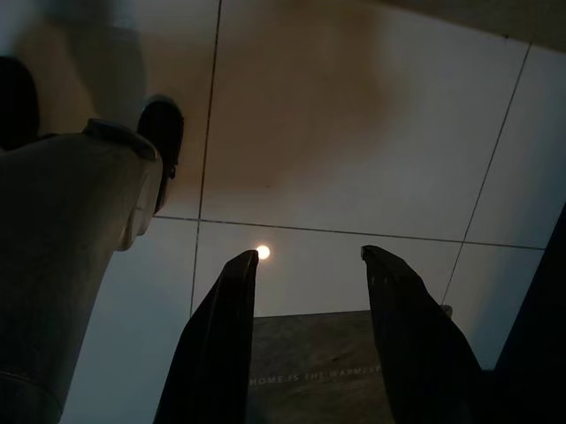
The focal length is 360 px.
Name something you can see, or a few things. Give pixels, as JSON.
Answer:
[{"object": "tiled floor", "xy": [354, 115]}]

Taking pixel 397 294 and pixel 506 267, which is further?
pixel 506 267

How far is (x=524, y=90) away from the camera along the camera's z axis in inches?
27.22

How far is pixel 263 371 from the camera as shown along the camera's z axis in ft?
2.570

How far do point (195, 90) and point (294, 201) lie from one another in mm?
257

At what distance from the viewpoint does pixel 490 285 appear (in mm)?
850

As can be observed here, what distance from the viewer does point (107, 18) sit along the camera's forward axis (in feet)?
1.666

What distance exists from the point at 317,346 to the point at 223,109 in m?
0.543

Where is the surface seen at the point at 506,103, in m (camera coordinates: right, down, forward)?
(0.435, -0.195, 0.695)

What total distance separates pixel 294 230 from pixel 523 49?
21.22 inches

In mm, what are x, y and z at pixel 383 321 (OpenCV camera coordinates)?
(25, 30, 89)

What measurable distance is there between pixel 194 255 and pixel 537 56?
2.434 feet

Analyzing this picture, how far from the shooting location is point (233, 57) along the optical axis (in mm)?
563

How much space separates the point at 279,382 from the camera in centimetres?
80.2

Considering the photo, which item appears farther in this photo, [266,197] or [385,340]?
[266,197]

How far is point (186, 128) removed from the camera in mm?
578

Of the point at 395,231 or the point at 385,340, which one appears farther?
the point at 395,231

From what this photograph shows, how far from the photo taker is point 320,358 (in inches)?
31.62
